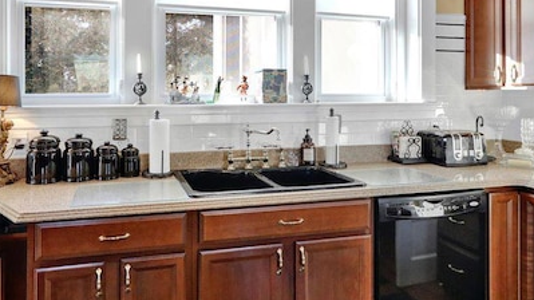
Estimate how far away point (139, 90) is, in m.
2.52
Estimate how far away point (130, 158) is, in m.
2.40
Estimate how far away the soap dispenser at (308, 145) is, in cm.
271.9
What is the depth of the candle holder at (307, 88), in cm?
281.2
